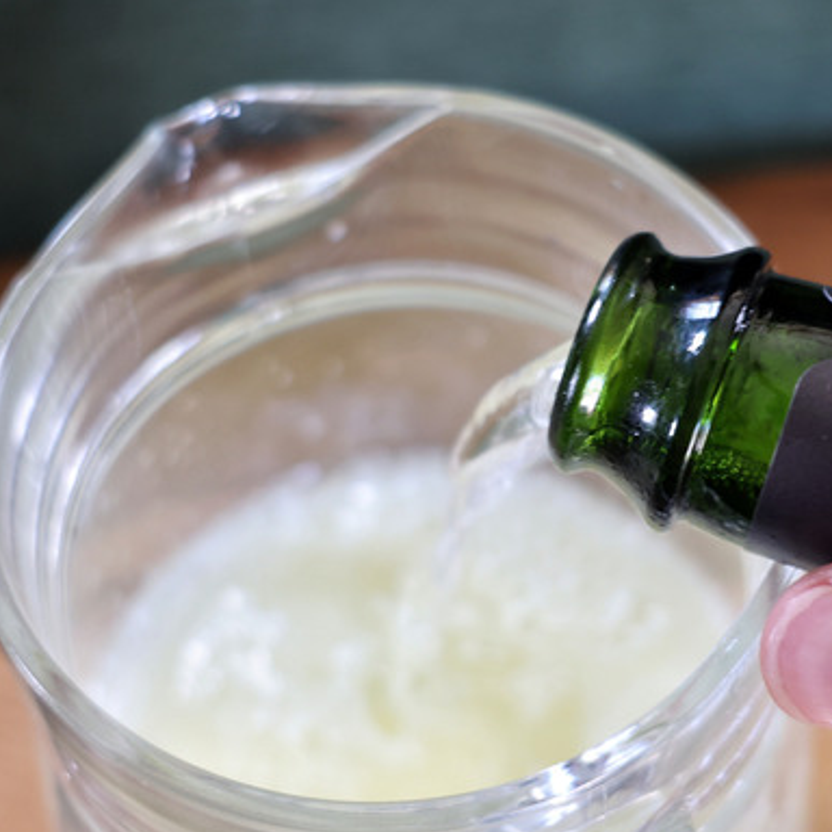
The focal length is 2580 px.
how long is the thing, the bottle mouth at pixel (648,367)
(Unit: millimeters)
29 millimeters
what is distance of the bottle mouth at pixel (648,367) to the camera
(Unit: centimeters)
32.4 centimeters
